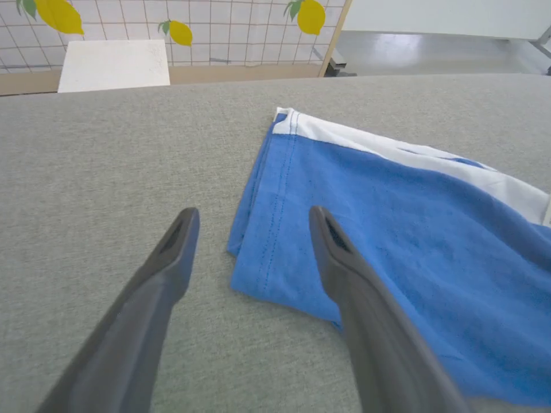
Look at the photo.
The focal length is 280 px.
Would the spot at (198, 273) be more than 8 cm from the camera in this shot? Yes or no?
Yes.

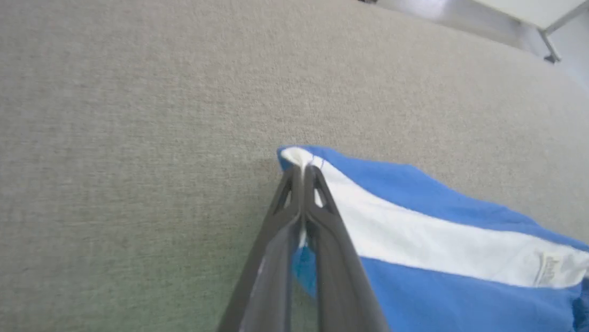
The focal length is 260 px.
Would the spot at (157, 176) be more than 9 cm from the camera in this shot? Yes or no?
Yes.

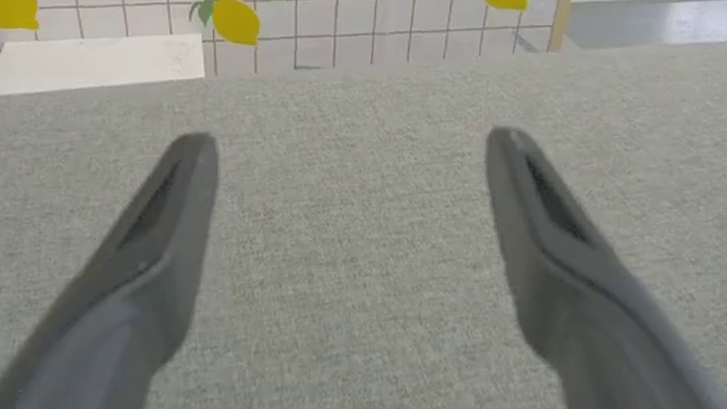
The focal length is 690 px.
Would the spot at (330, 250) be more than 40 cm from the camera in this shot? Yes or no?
No.

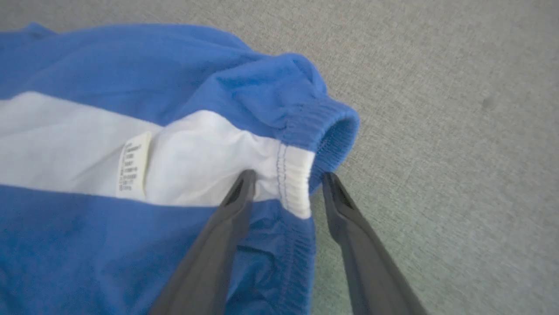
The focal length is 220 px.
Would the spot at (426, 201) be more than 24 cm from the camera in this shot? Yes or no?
No.

